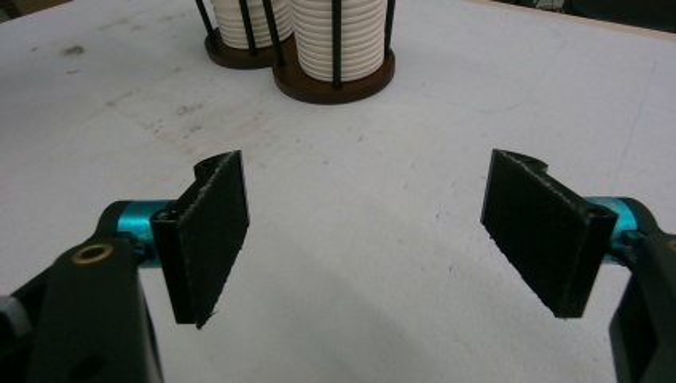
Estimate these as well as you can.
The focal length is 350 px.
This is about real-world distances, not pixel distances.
Between the point at x=490, y=364 and the point at x=664, y=275, the distance is 0.10 m.
The point at x=69, y=98 lies at a distance from the point at x=59, y=125 of about 0.04 m.
Looking through the camera, the point at x=664, y=275 is about 0.06 m away.
From the lens, the point at x=88, y=48 is about 0.38 m away.
In camera coordinates, the point at x=59, y=125 has a depth of 0.28 m.
